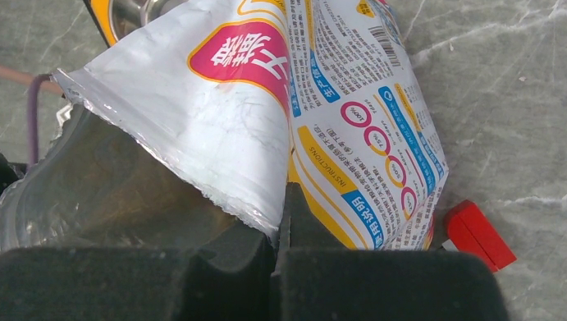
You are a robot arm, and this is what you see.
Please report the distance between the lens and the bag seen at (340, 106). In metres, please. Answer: 0.199 m
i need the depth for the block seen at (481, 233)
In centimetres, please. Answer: 33.3 cm
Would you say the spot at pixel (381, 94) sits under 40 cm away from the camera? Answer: yep
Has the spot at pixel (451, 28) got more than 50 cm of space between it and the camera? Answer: nope
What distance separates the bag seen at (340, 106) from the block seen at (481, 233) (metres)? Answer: 0.229 m
